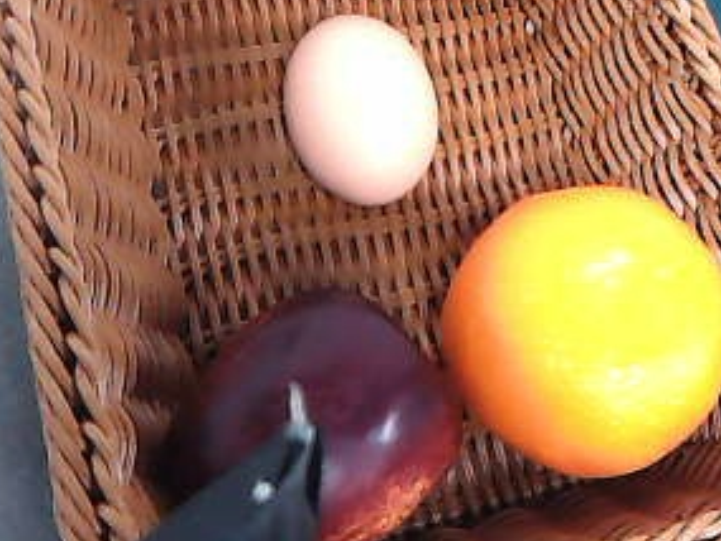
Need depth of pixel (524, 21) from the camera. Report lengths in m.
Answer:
Approx. 0.385 m.
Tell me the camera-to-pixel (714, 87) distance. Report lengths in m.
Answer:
Approx. 0.319 m.
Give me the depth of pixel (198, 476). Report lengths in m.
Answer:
Approx. 0.273 m.
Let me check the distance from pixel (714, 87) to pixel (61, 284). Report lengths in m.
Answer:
Approx. 0.182 m.
